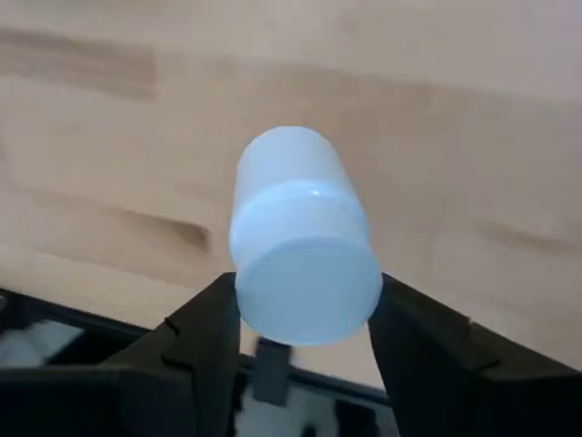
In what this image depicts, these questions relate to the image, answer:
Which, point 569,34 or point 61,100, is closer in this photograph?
point 569,34

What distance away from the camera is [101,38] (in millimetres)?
192

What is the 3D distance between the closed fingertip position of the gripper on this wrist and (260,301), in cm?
1.5

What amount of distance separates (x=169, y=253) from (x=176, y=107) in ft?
0.304

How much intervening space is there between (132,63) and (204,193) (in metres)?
0.077

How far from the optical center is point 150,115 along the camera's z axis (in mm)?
206

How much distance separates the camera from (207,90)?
0.194 meters

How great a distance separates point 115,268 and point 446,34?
234 millimetres

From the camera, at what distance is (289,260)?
0.096m

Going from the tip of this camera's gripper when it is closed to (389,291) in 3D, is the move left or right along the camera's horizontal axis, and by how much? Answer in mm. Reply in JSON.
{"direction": "right", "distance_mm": 20}

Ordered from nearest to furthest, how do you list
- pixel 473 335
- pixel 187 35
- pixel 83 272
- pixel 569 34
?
1. pixel 473 335
2. pixel 569 34
3. pixel 187 35
4. pixel 83 272

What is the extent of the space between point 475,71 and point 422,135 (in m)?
0.034

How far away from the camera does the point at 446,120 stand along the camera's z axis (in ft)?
0.601

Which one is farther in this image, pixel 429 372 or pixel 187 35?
pixel 187 35

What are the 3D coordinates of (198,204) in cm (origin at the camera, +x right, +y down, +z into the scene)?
(-5.4, -0.8, 22.5)

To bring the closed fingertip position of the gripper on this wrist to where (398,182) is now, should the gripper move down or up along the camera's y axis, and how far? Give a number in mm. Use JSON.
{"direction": "up", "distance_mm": 37}

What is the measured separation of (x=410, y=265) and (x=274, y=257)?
0.143m

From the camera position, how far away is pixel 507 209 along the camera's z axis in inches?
7.75

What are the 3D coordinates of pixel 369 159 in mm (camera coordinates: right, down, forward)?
(38, -29, 197)

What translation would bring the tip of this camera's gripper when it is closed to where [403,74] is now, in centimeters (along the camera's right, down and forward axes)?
(4.7, -8.3, 6.8)

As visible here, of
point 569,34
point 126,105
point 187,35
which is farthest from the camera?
point 126,105

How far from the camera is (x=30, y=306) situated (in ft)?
0.930

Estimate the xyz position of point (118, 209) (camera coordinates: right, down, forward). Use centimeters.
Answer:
(-10.8, -0.6, 23.7)

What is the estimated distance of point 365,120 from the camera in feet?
0.620

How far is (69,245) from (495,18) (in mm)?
271

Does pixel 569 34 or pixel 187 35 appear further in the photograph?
pixel 187 35

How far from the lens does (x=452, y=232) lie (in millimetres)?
207
